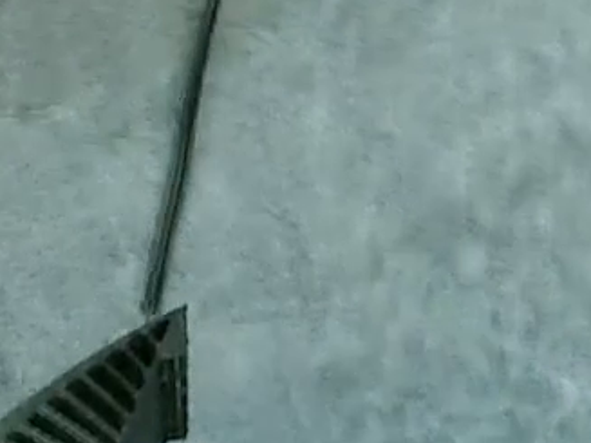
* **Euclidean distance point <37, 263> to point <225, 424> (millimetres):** 74
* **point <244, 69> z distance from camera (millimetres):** 245
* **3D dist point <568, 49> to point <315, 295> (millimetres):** 97
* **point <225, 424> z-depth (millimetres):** 219
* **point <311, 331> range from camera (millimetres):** 222
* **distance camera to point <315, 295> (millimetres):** 225
